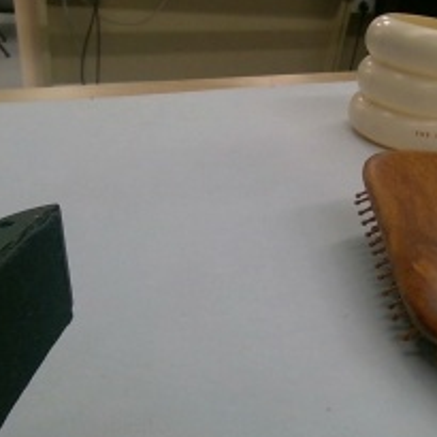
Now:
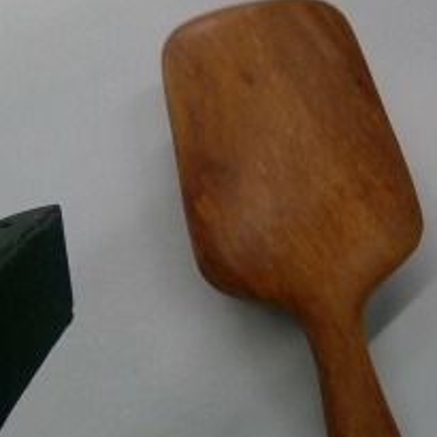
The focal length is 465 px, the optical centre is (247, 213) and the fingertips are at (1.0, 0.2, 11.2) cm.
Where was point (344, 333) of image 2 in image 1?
out of view
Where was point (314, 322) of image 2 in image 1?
out of view
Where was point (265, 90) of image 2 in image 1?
out of view
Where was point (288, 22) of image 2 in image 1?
out of view
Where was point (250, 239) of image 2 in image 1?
out of view
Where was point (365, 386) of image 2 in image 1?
out of view
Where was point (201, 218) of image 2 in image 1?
[420, 275]
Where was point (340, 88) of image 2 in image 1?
out of view
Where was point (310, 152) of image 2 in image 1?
out of view
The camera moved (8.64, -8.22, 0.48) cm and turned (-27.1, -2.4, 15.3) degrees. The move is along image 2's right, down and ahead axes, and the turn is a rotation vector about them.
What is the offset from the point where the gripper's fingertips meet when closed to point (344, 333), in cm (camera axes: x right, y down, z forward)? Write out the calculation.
In image 1: out of view, so can't triangulate
Estimated depth ≈ 14.6 cm
Right of the camera = (x - centre x) · depth / focal length = (344 - 247) · 14.6 / 465 = 3.0 cm
Down from the camera = (y - centre y) · depth / focal length = (333 - 213) · 14.6 / 465 = 3.8 cm
Offset = (right, down, depth) - fingertips = (3.0, 3.8, 14.6) - (1.0, 0.2, 11.2) = (2.0, 3.6, 3.4) cm
Would closing now pinch that exact spot? no
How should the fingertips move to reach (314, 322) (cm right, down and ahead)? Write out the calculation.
In image 1: out of view, so can't triangulate
Estimated depth ≈ 14.8 cm
Right of the camera = (x - centre x) · depth / focal length = (314 - 247) · 14.8 / 465 = 2.1 cm
Down from the camera = (y - centre y) · depth / focal length = (322 - 213) · 14.8 / 465 = 3.5 cm
Offset = (right, down, depth) - fingertips = (2.1, 3.5, 14.8) - (1.0, 0.2, 11.2) = (1.1, 3.3, 3.6) cm
Would closing now pinch that exact spot? no
